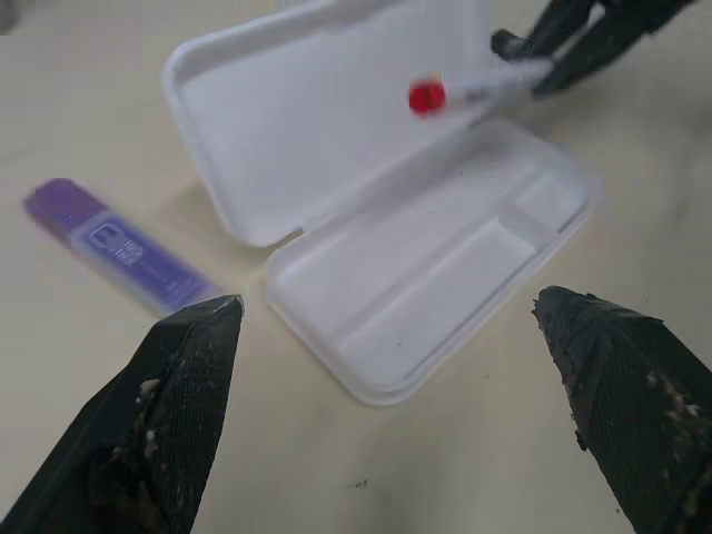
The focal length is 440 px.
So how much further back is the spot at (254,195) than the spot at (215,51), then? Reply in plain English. Around 2.7 centimeters, I think.
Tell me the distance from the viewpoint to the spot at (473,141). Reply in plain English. Approximately 28.8 centimeters.
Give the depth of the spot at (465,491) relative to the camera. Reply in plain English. Roughly 17.0 centimeters from the viewpoint.
